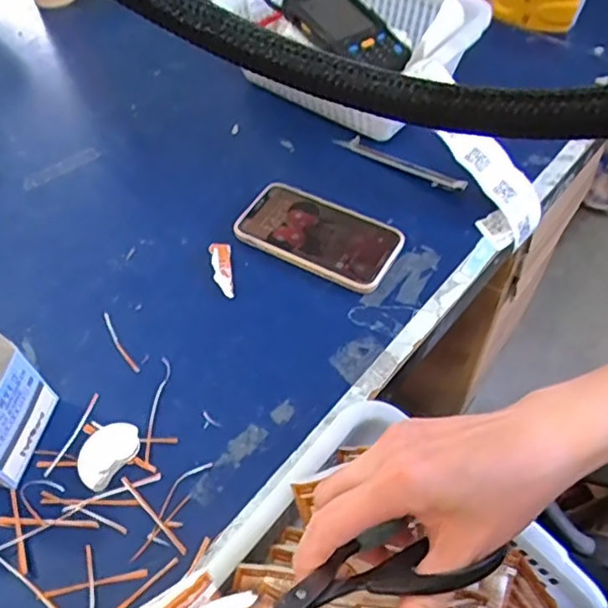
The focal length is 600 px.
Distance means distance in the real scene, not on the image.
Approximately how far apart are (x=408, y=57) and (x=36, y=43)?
54.3 cm

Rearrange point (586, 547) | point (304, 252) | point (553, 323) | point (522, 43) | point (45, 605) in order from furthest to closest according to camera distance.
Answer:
point (553, 323)
point (522, 43)
point (586, 547)
point (304, 252)
point (45, 605)

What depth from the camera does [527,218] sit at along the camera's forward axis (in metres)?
0.586

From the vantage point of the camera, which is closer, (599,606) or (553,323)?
(599,606)

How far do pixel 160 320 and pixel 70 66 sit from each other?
0.482m

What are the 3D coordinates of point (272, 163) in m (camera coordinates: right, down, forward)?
(-0.034, -0.152, 0.655)

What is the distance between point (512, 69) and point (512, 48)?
0.158 feet

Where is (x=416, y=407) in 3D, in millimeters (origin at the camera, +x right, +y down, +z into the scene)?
(222, 204, 1189)

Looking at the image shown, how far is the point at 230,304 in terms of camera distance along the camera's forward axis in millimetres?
538

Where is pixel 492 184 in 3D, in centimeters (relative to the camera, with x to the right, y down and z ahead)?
(17.8, -11.2, 56.9)

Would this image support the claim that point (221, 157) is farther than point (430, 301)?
Yes

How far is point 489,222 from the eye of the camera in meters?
0.580

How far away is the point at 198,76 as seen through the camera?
2.480 feet

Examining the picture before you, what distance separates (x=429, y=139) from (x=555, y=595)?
1.351ft

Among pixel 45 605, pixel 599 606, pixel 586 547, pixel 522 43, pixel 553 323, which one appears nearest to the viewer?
pixel 45 605

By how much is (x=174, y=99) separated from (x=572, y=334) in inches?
44.12

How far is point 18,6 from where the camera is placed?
0.874 metres

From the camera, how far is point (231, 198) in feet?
2.031

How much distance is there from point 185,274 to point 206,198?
9.9 centimetres

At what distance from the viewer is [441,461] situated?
29.2cm

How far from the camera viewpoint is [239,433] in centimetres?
46.6

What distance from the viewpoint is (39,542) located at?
42.3 cm

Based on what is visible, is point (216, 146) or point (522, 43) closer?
point (216, 146)
